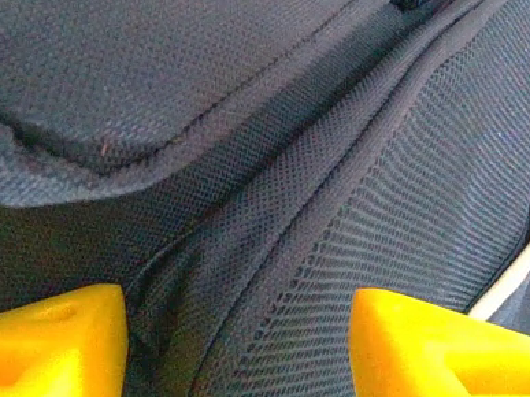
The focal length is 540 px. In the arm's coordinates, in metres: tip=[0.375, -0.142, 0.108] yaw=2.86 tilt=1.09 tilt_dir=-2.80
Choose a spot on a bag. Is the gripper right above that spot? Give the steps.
Bag: pixel (170, 62)
Spot straight below the gripper: (239, 315)
Offset right in the image ≈ -0.017 m
Offset up in the image ≈ 0.043 m
Image right, in the arm's axes = (cos(yaw), sin(yaw)) = (cos(2.86), sin(2.86)) = (-0.961, 0.278)
Image up, in the arm's axes = (-sin(yaw), cos(yaw)) = (-0.278, -0.961)
Move = offset right × image right + offset up × image up = -0.017 × (-0.961, 0.278) + 0.043 × (-0.278, -0.961) = (0.004, -0.046) m
Target = tip + move = (0.375, -0.142) + (0.004, -0.046) = (0.379, -0.188) m
Distance to move = √(0.004² + (-0.046)²) = 0.046 m
Lined up (within 0.02 m)? 0.046 ≥ 0.02, so no
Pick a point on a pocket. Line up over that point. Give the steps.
Pocket: pixel (404, 192)
Spot straight below the gripper: (239, 315)
Offset right in the image ≈ 0.047 m
Offset up in the image ≈ 0.020 m
Image right, in the arm's axes = (cos(yaw), sin(yaw)) = (cos(2.86), sin(2.86)) = (-0.961, 0.278)
Image up, in the arm's axes = (-sin(yaw), cos(yaw)) = (-0.278, -0.961)
Move = offset right × image right + offset up × image up = 0.047 × (-0.961, 0.278) + 0.020 × (-0.278, -0.961) = (-0.051, -0.006) m
Target = tip + move = (0.375, -0.142) + (-0.051, -0.006) = (0.324, -0.148) m
Distance to move = √((-0.051)² + (-0.006)²) = 0.051 m
Lined up before the move (within 0.02 m)? 0.051 ≥ 0.02, so no
